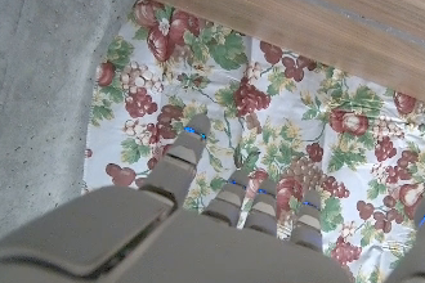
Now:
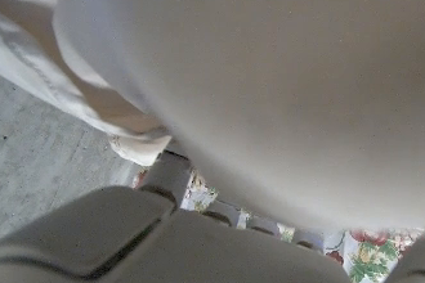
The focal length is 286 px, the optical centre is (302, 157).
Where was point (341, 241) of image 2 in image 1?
[322, 133]
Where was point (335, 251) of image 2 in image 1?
[315, 143]
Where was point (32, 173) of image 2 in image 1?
out of view
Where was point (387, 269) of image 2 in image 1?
[364, 158]
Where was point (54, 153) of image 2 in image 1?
out of view
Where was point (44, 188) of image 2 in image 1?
out of view
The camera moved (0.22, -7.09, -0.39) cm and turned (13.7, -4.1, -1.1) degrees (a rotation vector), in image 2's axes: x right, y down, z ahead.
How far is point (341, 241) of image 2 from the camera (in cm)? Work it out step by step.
In image 1: (322, 133)
Lens distortion: small, but non-square pixels can throw off triangulation
Estimated depth ≈ 66.0 cm
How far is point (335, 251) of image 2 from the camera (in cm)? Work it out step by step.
In image 1: (315, 143)
Lens distortion: small, but non-square pixels can throw off triangulation
Estimated depth ≈ 65.7 cm
